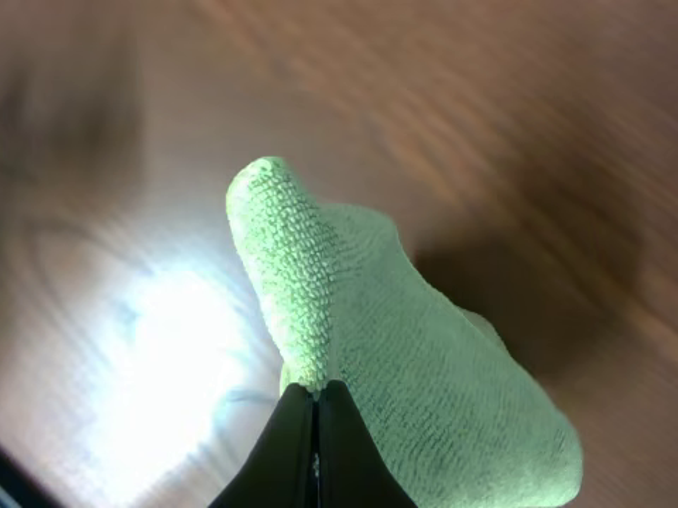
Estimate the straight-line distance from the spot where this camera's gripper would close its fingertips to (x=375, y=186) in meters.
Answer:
0.247

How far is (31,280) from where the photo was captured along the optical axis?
1.170ft

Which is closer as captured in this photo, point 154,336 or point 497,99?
point 497,99

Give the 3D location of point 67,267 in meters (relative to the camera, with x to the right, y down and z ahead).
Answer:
(-0.218, 0.011, 0.353)

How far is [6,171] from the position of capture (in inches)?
14.06

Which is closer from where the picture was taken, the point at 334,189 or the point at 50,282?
the point at 334,189

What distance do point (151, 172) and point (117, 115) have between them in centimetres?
5.4

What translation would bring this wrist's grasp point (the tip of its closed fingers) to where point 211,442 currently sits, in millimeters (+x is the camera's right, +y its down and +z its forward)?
(-92, 109, 249)

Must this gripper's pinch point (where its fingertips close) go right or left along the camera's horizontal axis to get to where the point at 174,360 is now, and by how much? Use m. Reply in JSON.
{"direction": "left", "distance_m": 0.121}

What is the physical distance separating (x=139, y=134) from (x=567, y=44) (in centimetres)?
31.1

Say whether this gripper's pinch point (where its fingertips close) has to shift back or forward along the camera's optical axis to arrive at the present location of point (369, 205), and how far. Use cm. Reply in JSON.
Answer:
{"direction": "forward", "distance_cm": 23.1}

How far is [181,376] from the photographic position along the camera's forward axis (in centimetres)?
34.4

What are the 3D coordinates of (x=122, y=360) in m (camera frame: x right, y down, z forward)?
(-0.171, 0.084, 0.350)

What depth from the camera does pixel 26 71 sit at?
0.354 metres

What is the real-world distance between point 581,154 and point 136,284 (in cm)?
33.2

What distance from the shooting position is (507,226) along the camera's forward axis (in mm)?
318

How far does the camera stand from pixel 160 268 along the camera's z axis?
13.54 inches

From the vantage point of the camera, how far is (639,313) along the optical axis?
31.1 centimetres

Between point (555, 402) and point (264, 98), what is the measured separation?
0.295 metres

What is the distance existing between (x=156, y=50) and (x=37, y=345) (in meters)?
0.255

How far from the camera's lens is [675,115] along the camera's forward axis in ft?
1.002

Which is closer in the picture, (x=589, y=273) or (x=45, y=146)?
(x=589, y=273)

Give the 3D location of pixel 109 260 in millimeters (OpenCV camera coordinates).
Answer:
(-180, 5, 349)

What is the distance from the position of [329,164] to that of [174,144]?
121 millimetres

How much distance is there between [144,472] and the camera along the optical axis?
350 mm
